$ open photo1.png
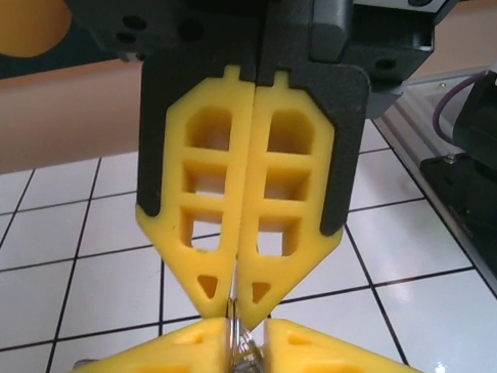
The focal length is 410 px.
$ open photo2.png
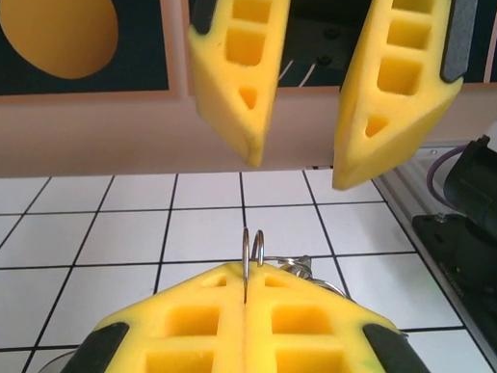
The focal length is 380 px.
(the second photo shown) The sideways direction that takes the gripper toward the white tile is left.
